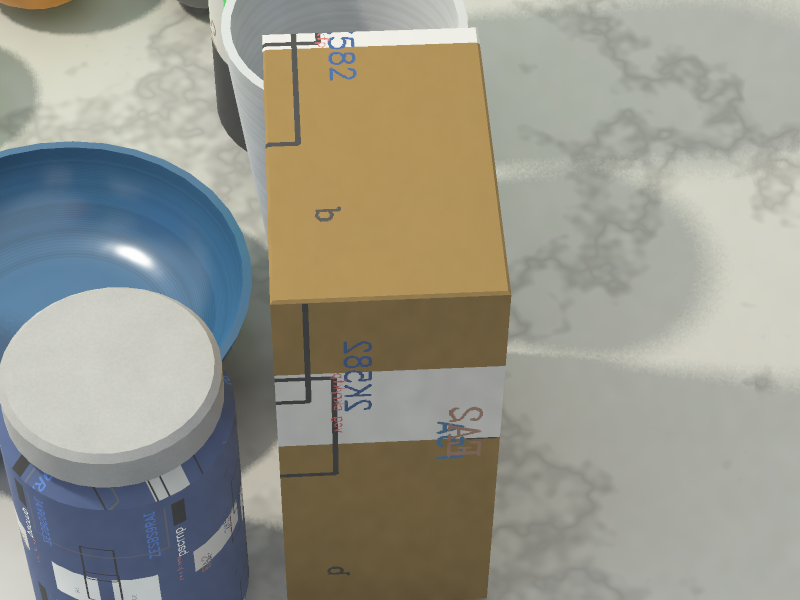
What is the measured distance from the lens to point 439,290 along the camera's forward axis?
0.55 meters

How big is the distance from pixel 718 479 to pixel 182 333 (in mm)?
206

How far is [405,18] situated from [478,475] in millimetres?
178

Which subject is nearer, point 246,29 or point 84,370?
point 84,370

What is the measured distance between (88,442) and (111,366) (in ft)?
0.09

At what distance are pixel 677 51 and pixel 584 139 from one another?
0.207 feet

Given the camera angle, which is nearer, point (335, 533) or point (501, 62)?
point (335, 533)

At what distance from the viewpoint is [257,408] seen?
0.71 meters

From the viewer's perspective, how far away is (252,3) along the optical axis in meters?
0.69

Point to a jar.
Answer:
[123, 451]

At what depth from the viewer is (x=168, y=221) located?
2.439ft

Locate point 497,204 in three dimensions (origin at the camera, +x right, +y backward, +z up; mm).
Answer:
(27, -566, 26)

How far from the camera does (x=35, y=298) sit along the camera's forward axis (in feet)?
2.42

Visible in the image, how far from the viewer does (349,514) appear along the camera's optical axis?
2.039 feet

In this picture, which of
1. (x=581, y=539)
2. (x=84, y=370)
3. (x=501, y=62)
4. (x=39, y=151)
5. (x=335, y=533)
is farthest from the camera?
(x=501, y=62)

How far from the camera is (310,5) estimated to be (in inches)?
27.88

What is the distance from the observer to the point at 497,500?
688 mm

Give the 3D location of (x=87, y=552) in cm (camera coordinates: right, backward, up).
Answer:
(-8.8, -58.9, -7.1)
